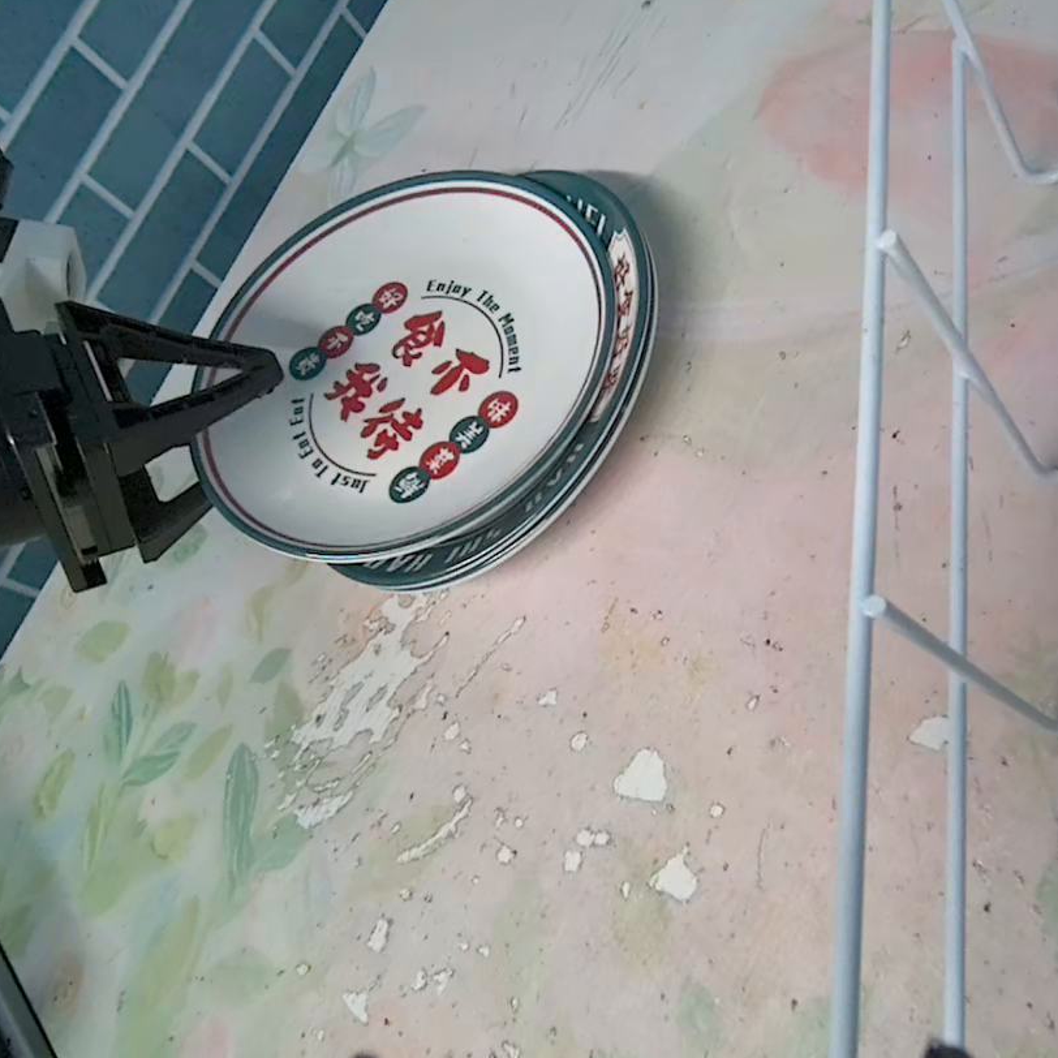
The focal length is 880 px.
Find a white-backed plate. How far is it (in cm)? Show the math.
Pixel: (431, 305)
Edges: (196, 460), (609, 276)
Apparent span = √((609 - 196)² + (460 - 276)²) = 452 px
Actual span ≈ 19.6 cm
Distance = focal length · actual span / apparent span = 880 · 19.6 / 452 = 38.2 cm
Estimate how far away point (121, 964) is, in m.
0.417
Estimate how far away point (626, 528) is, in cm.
35.6
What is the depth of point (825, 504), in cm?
31.5
